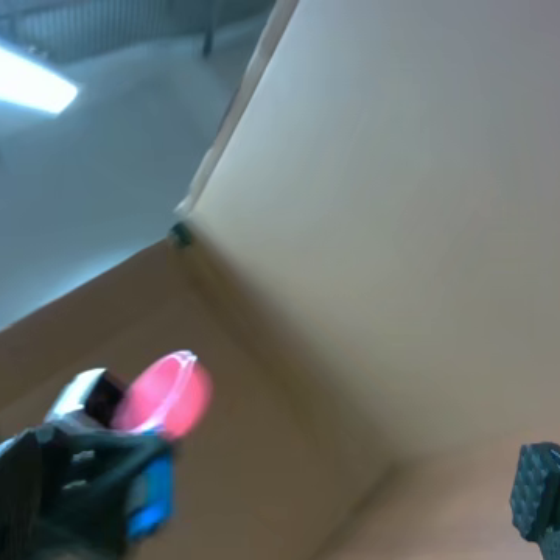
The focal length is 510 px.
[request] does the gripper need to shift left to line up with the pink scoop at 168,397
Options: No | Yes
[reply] Yes
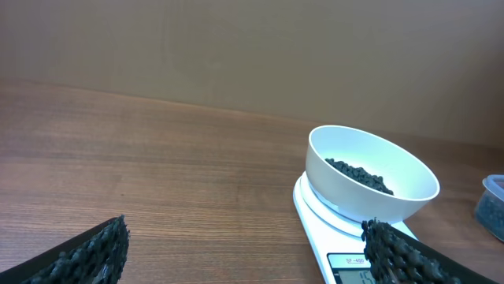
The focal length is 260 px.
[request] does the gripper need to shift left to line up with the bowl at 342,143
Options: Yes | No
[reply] No
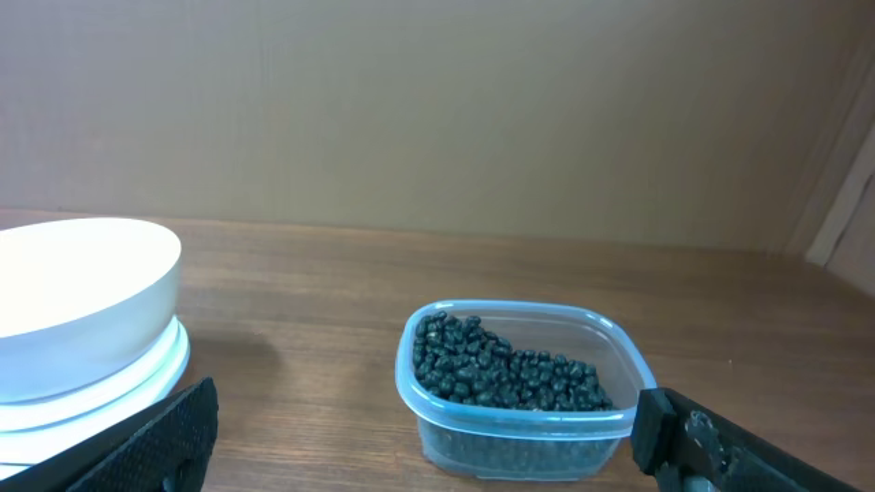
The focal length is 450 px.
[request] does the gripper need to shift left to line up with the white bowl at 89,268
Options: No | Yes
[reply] Yes
